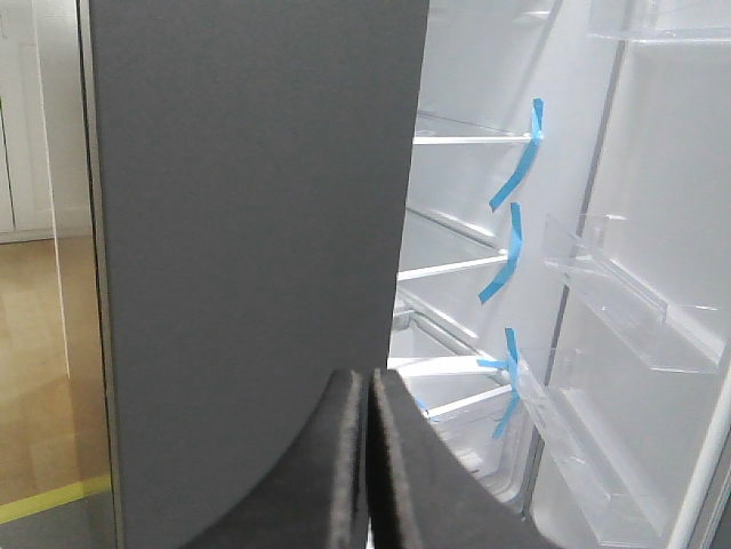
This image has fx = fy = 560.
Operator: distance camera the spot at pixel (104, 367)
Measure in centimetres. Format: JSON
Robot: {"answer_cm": 69}
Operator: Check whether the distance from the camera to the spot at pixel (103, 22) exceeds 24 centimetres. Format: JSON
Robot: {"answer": true}
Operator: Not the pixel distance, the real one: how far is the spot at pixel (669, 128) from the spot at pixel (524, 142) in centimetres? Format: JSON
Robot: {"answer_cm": 31}
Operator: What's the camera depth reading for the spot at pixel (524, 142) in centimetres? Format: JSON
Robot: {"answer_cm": 114}
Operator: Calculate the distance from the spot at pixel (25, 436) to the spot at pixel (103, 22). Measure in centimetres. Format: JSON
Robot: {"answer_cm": 158}
